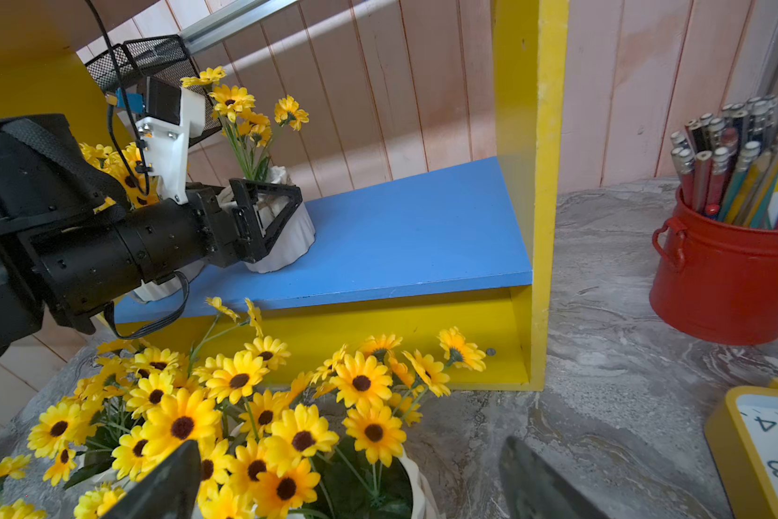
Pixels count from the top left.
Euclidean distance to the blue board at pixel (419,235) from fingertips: 0.245 meters
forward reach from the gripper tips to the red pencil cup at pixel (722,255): 0.170 meters
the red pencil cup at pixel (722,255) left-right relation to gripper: right
